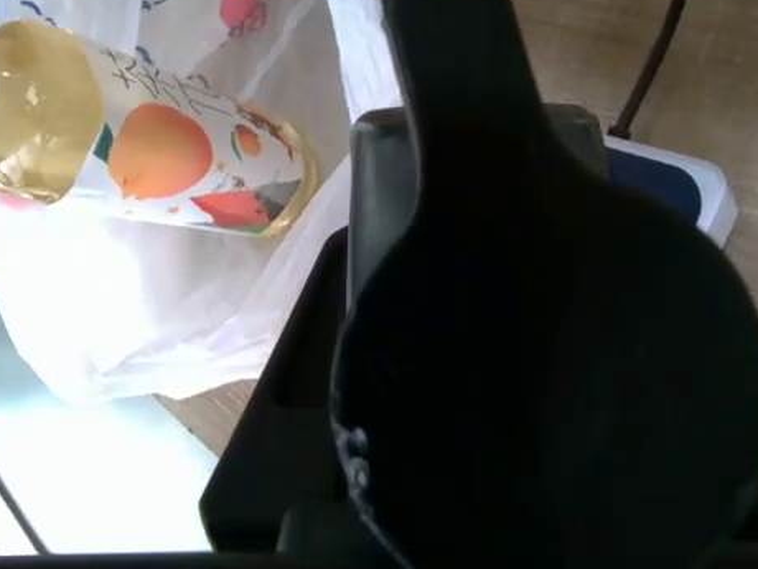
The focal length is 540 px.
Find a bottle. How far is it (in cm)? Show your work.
Location: (81, 129)
Edge pixels: (59, 207), (111, 50)
Span in the image = √((111 - 59)² + (207 - 50)²) = 165 px
True span ≈ 6.3 cm
Distance = focal length · true span / span in the image = 540 · 6.3 / 165 = 20.6 cm
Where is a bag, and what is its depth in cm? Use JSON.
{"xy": [144, 304], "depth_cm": 30.4}
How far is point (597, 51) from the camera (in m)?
0.214
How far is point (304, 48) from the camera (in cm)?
29.4
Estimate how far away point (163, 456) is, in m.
1.423
